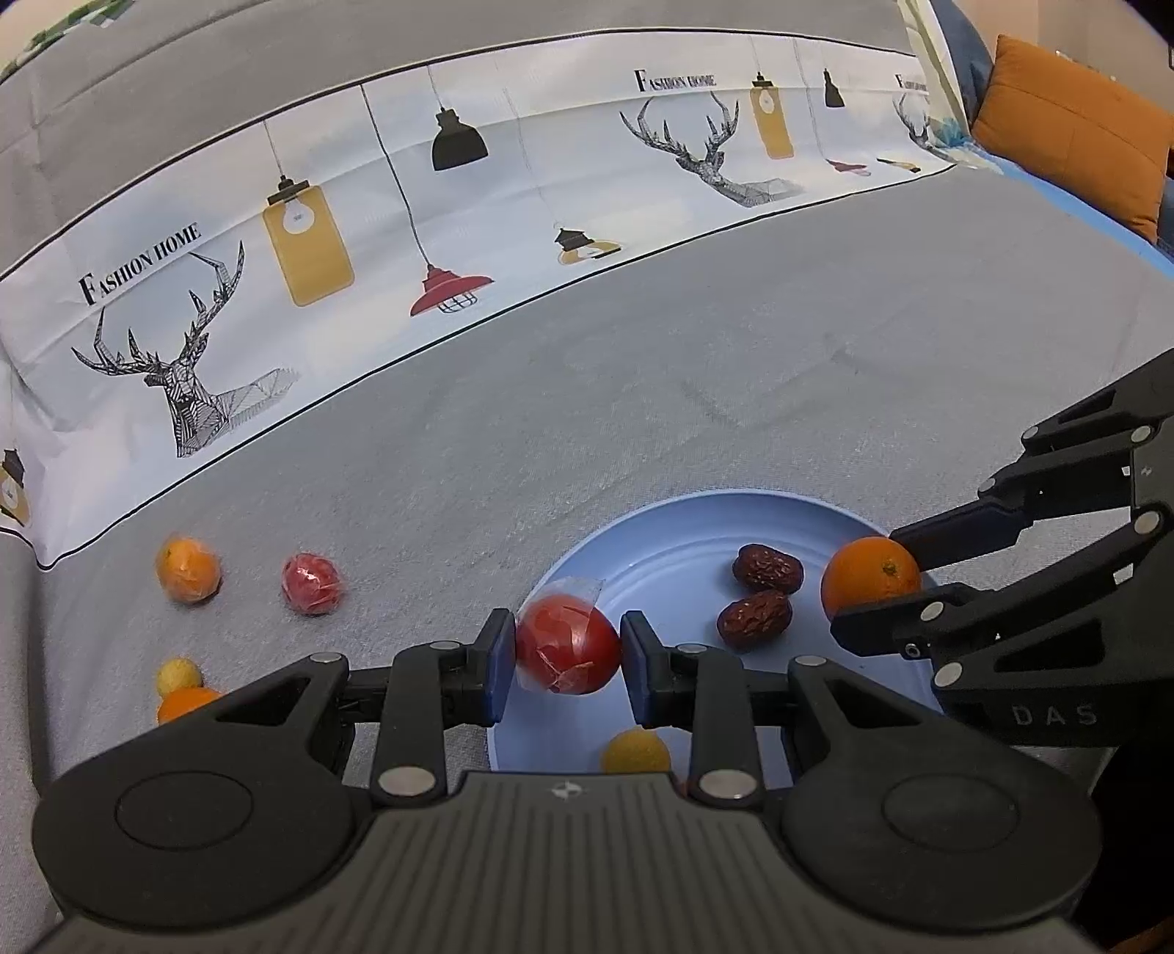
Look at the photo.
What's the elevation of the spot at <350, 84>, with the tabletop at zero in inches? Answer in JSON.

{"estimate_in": 8.0}

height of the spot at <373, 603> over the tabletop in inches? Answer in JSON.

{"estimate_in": 0.0}

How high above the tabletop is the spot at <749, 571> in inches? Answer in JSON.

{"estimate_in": 0.8}

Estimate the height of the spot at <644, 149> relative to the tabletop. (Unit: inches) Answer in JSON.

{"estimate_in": 2.2}

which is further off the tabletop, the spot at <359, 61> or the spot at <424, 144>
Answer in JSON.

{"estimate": "spot at <359, 61>"}

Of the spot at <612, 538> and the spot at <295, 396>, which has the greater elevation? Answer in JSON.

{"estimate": "spot at <612, 538>"}

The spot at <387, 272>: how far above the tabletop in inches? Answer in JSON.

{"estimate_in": 1.1}

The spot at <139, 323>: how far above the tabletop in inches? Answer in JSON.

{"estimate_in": 3.5}

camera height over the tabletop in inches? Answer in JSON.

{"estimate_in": 8.8}

